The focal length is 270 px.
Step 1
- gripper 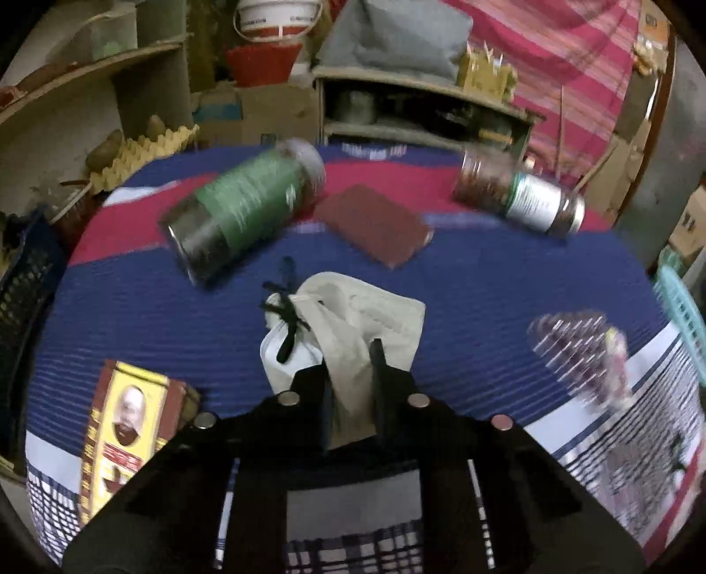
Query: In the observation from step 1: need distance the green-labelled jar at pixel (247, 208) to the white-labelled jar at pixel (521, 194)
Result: 244 mm.
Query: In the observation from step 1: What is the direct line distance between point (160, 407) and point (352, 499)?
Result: 100 mm.
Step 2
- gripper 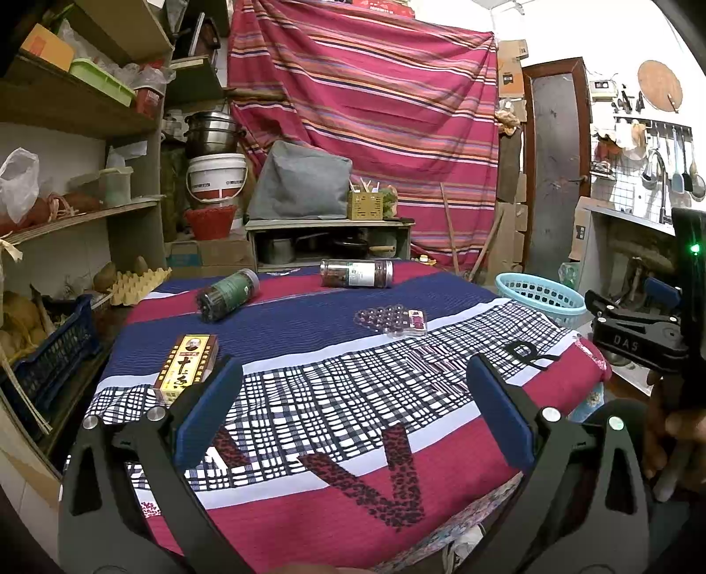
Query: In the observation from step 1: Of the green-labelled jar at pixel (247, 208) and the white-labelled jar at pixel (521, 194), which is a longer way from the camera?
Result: The white-labelled jar.
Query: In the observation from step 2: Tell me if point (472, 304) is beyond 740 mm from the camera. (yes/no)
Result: No.
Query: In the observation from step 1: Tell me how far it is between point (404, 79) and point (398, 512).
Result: 924 mm.
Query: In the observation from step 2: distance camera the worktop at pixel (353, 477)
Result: 177 mm.
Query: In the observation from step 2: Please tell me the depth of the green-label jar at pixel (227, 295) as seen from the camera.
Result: 426 mm.
